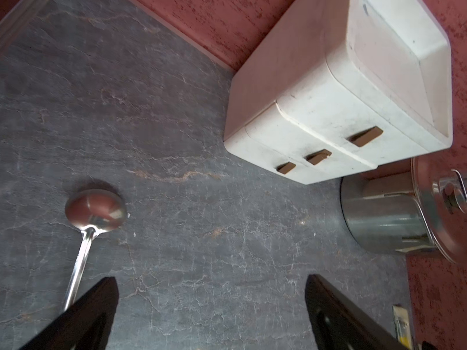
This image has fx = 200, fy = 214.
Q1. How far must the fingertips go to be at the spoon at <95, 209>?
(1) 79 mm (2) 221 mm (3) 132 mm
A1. (2)

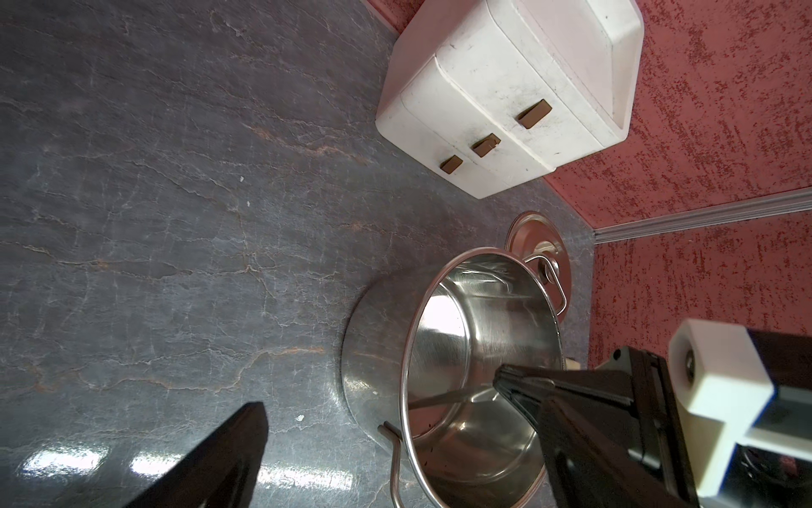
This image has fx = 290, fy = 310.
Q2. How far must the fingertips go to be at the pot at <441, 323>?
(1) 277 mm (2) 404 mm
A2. (2)

